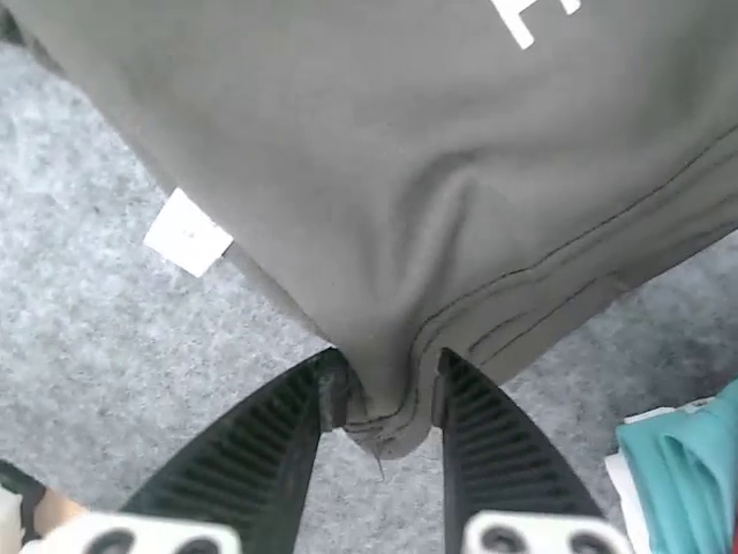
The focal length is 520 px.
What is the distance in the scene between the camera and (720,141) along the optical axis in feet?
0.45

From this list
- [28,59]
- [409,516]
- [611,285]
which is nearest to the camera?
[28,59]

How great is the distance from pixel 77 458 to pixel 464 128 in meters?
0.16

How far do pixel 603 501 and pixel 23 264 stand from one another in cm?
20.5

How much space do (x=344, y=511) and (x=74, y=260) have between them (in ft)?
0.39

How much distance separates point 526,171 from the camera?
5.40 inches

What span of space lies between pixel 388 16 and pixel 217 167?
56 millimetres

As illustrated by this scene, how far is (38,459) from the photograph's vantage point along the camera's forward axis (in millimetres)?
166

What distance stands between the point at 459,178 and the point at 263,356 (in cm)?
7.9

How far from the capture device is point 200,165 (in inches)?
5.20

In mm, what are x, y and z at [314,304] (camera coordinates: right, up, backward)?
(-18, -7, -143)

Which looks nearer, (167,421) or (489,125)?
(489,125)

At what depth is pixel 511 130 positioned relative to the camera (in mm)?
133

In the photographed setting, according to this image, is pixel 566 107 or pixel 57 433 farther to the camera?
pixel 57 433

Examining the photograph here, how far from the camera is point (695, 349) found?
0.555ft

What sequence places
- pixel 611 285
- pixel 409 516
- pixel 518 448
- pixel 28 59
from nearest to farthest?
pixel 518 448 → pixel 28 59 → pixel 611 285 → pixel 409 516

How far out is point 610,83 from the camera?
129 mm

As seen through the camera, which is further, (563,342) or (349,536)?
(349,536)

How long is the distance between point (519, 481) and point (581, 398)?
0.10m

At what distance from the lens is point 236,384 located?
6.41 inches

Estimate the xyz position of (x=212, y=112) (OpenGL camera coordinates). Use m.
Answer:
(-0.041, 0.041, -0.129)

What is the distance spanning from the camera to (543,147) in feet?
0.44

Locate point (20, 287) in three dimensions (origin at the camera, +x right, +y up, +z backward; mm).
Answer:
(-101, -3, -147)
